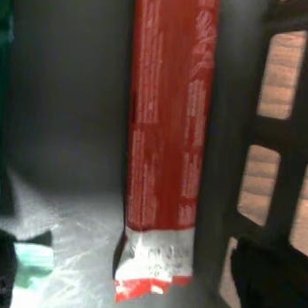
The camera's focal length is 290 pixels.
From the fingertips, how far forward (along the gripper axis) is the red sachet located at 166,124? 2.1 centimetres
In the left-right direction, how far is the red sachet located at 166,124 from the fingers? 1.6 centimetres right
